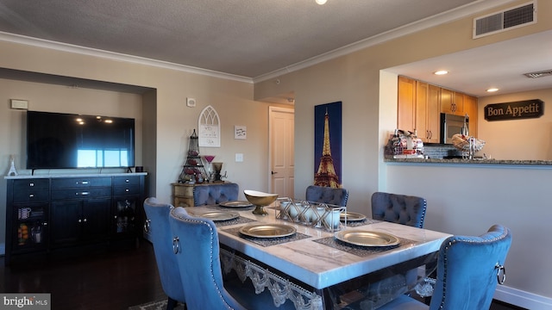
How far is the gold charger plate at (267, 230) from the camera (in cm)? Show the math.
Endpoints: (239, 231), (296, 231)
True size ≈ 31.5 cm
Size in the image = 296 − 239 = 57 px
Focal length ≈ 320 px
Distance from the camera = focal length × true size ÷ size in the image = 320 × 31.5 ÷ 57 = 176.8 cm
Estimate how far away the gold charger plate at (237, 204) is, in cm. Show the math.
Endpoints: (218, 204), (252, 204)
True size ≈ 28.4 cm
Size in the image = 252 − 218 = 34 px
Distance from the camera = focal length × true size ÷ size in the image = 320 × 28.4 ÷ 34 = 267.3 cm
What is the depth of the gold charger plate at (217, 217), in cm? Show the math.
Endpoints: (199, 216), (239, 216)
True size ≈ 27.9 cm
Size in the image = 239 − 199 = 40 px
Distance from the camera = focal length × true size ÷ size in the image = 320 × 27.9 ÷ 40 = 223.2 cm
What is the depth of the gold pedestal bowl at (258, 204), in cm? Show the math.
Endpoints: (244, 195), (278, 195)
True size ≈ 24.4 cm
Size in the image = 278 − 244 = 34 px
Distance from the camera = focal length × true size ÷ size in the image = 320 × 24.4 ÷ 34 = 229.6 cm
